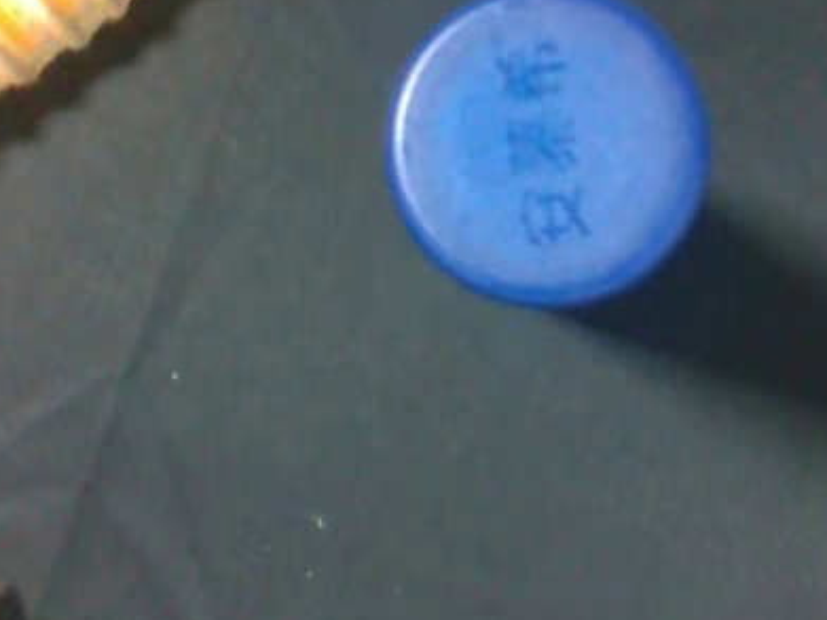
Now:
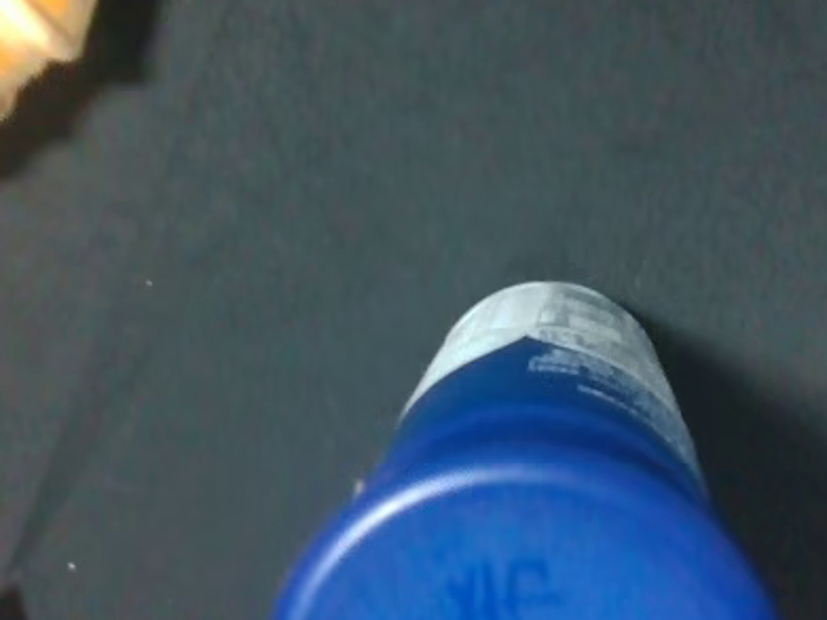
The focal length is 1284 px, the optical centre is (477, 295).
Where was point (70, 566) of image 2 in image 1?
[173, 376]
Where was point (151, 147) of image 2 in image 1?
[234, 37]
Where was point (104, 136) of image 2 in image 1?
[198, 30]
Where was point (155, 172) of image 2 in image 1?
[238, 57]
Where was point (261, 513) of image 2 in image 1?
[327, 324]
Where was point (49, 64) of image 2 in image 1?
out of view
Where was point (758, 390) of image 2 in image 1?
[717, 207]
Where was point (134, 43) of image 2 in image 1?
out of view
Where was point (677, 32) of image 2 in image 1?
out of view
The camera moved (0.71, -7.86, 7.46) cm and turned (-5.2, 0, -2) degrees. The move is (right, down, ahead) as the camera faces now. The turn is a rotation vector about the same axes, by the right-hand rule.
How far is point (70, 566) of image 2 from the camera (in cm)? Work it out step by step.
In image 1: (173, 376)
Lens distortion: small
Without the rotation = (173, 376) rotated by (5.2, 0, 2) degrees = (173, 249)
Parallax in y = 249 - 566 = -317 px
Pixels from centre = 249 - 295 = -46 px
Depth = (focal length · move down - pixels from centre · move ahead) / parallax = (1284 · (-7.86) - (-46) · 7.46) / (-317) = (-10092.24 - (-343.16)) / (-317) = -9749.08 / (-317) = 30.8 cm
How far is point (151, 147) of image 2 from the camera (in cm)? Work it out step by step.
In image 1: (234, 37)
Lens distortion: small
Without the rotation = (234, 37) rotated by (5.2, 0, 2) degrees = (240, -95)
Parallax in y = -95 - 147 = -242 px
Pixels from centre = -95 - 295 = -390 px
Depth = (focal length · move down - pixels from centre · move ahead) / parallax = (1284 · (-7.86) - (-390) · 7.46) / (-242) = (-10092.24 - (-2909.4)) / (-242) = -7182.84 / (-242) = 29.7 cm
